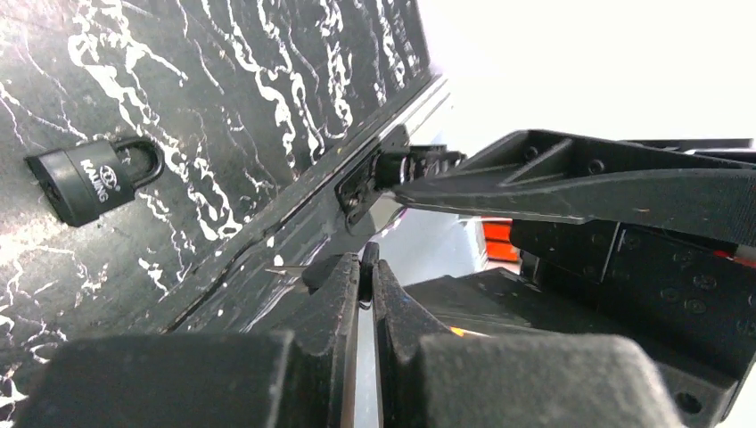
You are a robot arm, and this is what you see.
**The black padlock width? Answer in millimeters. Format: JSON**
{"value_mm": 51}

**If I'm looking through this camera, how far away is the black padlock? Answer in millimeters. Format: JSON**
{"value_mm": 280}

